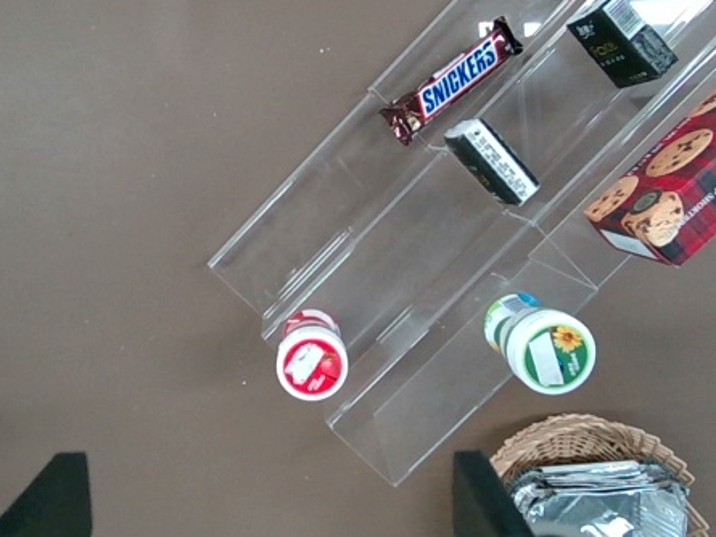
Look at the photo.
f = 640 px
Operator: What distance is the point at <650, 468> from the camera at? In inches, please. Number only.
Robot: 23.4
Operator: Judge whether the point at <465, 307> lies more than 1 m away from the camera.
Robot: Nope.
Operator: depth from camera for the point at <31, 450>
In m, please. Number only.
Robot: 0.634
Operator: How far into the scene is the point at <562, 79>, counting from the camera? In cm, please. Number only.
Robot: 59.7
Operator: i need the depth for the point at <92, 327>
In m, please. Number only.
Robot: 0.605
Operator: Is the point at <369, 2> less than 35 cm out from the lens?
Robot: Nope.
